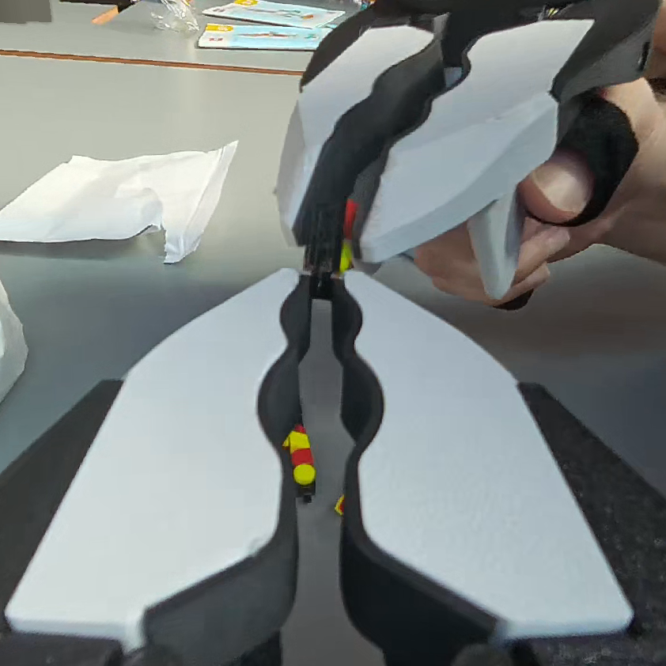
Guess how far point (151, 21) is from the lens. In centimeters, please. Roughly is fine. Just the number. 86
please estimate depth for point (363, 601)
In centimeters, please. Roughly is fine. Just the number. 7
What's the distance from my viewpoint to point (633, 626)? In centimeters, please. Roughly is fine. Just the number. 6
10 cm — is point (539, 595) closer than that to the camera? Yes.
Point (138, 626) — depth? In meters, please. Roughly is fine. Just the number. 0.06
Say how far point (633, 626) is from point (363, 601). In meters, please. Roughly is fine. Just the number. 0.03
